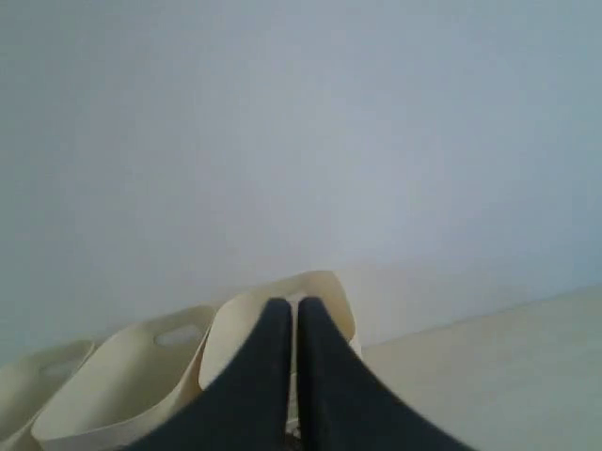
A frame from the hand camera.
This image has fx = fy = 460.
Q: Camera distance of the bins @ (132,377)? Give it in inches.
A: 27.2 inches
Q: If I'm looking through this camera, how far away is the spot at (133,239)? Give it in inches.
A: 25.9 inches
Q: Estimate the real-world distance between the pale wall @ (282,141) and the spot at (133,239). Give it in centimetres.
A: 25.5 centimetres
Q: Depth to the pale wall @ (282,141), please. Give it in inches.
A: 24.1 inches
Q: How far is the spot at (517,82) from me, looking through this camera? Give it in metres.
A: 0.589 metres
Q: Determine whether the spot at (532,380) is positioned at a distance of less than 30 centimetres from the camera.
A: nope
